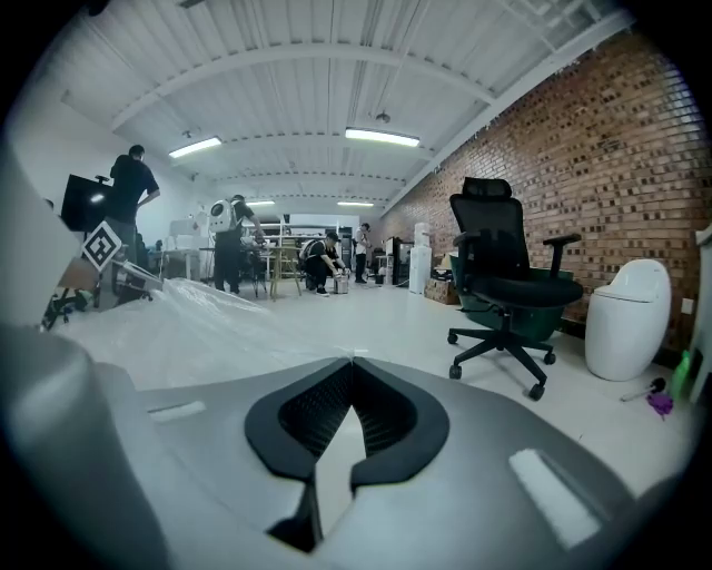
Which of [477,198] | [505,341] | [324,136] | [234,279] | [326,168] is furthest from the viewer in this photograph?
[326,168]

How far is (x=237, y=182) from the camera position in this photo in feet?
12.33

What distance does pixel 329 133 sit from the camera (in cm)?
246.8

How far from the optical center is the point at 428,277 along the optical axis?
9.343ft

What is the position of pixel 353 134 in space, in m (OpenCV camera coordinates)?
(-0.028, -2.151, 2.047)

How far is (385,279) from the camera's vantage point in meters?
4.37

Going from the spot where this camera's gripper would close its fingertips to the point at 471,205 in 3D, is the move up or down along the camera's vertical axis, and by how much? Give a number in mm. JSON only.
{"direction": "up", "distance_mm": 531}

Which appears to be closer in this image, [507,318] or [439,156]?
[507,318]

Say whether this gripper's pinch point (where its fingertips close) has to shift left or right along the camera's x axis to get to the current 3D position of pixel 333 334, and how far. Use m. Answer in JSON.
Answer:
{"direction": "left", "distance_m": 0.145}

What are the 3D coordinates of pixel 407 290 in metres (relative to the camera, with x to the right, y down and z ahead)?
(1.084, 0.229, 3.374)

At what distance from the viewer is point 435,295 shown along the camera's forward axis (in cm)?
228.5

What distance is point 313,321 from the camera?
1383mm

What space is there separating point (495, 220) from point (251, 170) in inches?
199.02

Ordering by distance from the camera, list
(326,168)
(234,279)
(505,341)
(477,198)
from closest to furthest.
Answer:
(505,341) → (477,198) → (234,279) → (326,168)

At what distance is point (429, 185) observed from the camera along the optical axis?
297.6 centimetres

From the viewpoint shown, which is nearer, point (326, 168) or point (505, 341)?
point (505, 341)

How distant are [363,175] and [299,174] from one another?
5.565 feet

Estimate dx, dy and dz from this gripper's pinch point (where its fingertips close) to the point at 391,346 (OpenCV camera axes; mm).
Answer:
(223, 356, 853)

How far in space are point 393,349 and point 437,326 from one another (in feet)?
1.89

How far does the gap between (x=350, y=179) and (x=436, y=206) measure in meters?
2.46

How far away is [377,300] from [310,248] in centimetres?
141.2

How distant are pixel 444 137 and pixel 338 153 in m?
2.14

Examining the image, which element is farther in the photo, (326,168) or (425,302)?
(326,168)

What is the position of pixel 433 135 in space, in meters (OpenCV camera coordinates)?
(1.398, -2.569, 2.302)

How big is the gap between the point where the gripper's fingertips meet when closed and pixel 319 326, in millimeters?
1229

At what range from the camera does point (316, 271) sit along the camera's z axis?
273.9 centimetres

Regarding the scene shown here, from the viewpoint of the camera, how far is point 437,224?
111.92 inches
